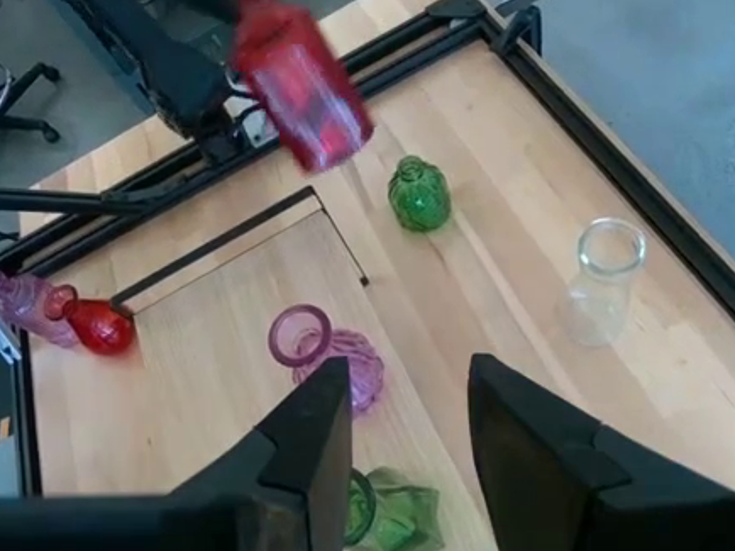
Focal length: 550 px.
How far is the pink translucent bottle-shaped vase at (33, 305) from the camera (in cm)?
63.5
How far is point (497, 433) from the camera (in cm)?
8.6
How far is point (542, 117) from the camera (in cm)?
63.5
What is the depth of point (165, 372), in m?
0.472
